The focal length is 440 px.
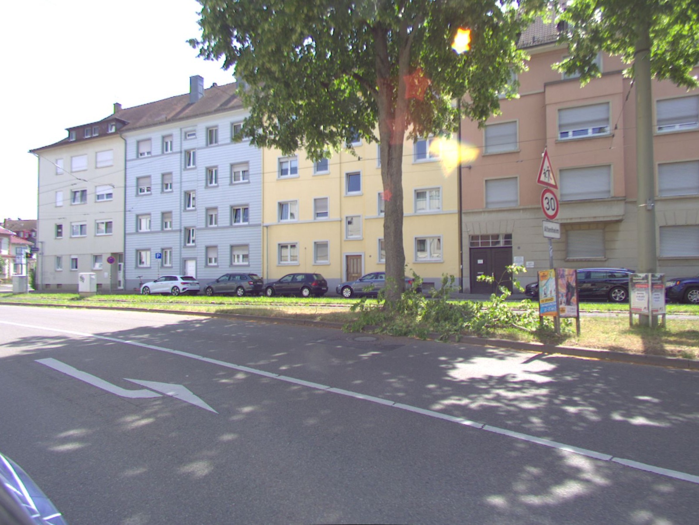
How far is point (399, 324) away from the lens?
943cm

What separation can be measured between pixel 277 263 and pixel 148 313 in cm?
1671

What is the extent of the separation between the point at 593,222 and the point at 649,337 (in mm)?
17751

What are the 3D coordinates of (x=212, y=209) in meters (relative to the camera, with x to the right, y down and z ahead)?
(-10.73, -4.00, 34.38)

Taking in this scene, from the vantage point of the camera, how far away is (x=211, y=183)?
113 ft

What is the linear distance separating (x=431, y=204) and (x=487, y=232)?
388cm

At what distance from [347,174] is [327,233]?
411 centimetres

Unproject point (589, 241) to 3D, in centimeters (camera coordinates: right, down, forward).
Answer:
(1285, -110, 2287)

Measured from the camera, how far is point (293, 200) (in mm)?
30942

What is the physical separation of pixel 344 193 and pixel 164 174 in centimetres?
1687

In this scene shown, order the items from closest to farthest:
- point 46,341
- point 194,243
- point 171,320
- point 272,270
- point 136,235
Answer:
point 46,341
point 171,320
point 272,270
point 194,243
point 136,235

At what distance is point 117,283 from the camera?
3976 cm

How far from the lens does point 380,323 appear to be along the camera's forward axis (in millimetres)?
9767

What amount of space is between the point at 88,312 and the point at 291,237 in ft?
53.2

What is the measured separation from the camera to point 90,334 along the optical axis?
33.0 ft

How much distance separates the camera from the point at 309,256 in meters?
30.3

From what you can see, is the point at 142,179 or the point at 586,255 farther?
the point at 142,179

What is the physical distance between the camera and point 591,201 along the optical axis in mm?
21986

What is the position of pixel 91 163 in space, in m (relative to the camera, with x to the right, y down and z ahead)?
(-23.57, -8.80, 40.60)

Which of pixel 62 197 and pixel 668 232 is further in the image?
pixel 62 197

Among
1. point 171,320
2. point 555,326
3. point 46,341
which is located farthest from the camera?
point 171,320

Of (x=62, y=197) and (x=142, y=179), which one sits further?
(x=62, y=197)

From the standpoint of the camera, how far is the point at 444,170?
26.3 m
